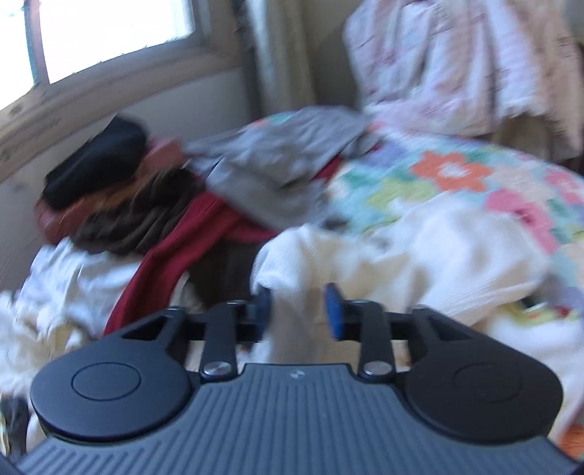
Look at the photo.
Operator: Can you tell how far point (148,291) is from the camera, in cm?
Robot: ~27.1 centimeters
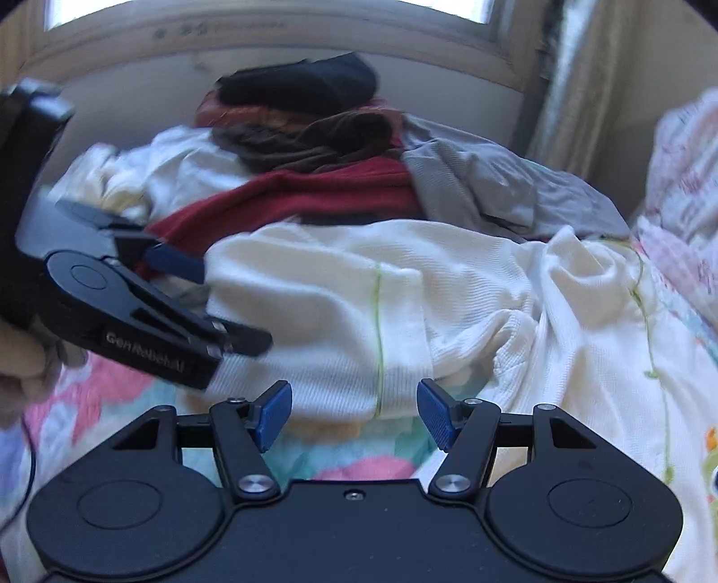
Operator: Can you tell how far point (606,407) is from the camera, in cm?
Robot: ~21.2 centimeters
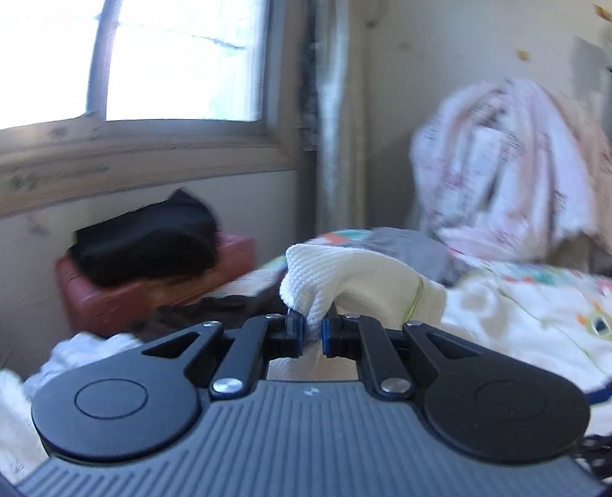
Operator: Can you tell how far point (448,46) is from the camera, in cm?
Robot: ~107.4 centimeters
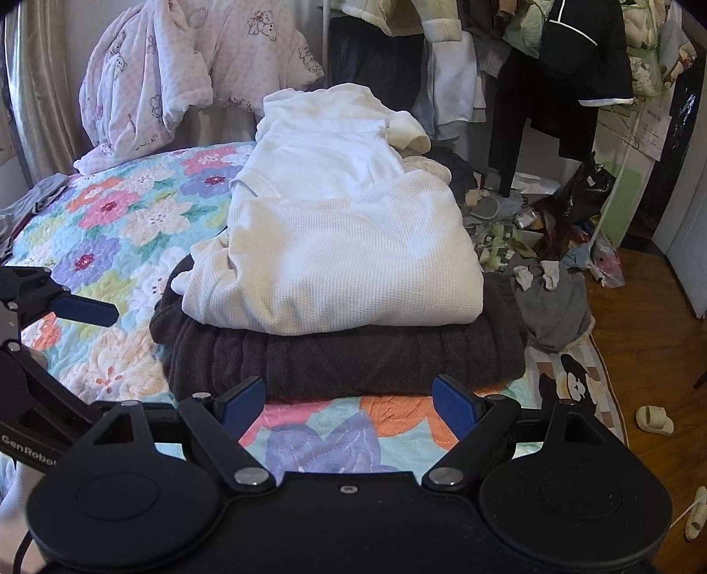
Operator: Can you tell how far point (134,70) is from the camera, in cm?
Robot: ~67.7 centimeters
